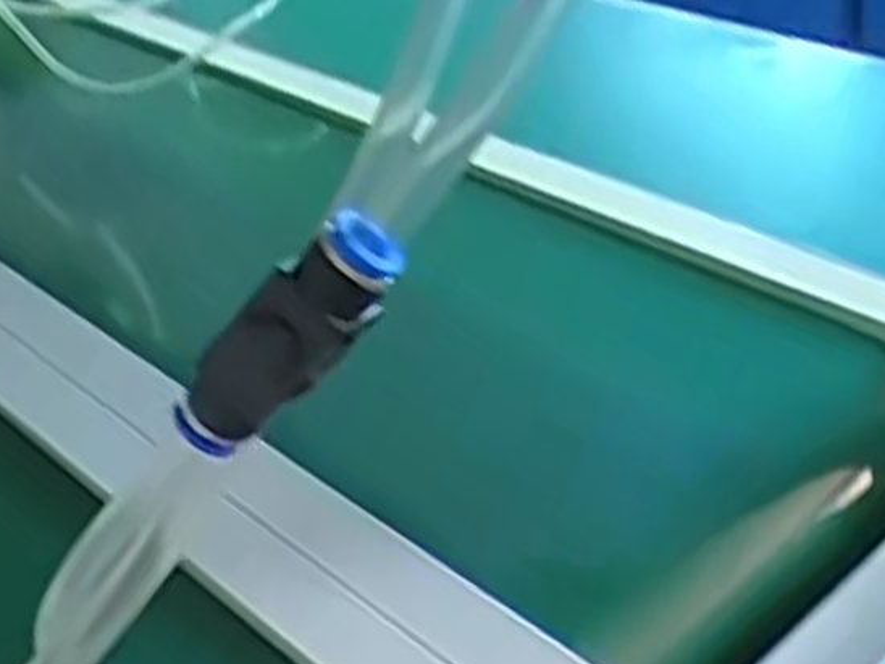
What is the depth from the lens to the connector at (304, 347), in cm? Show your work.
Opposite edges: (384, 230), (191, 441)
True span across the view ≈ 4.7 cm
Span in the image = √((384 - 191)² + (441 - 230)²) = 286 px
Focal length ≈ 1300 px
Distance from the camera = focal length · true span / span in the image = 1300 · 4.7 / 286 = 21.4 cm
